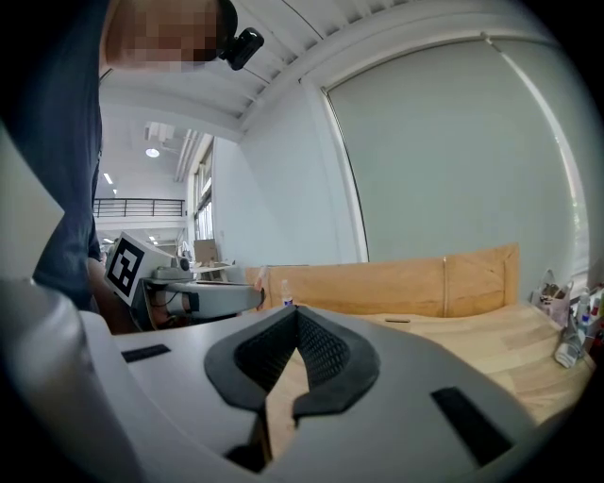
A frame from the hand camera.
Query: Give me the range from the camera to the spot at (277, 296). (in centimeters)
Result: Roughly 116.1 cm.
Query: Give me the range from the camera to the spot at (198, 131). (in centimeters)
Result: Somewhere near 136.1 cm.
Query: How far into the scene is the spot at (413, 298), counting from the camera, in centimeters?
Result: Somewhere near 56.8 cm.
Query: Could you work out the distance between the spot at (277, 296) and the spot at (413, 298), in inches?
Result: Close to 38.6 in.
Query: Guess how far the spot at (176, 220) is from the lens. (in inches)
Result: Somewhere near 189.5 in.
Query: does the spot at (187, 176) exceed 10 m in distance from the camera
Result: no
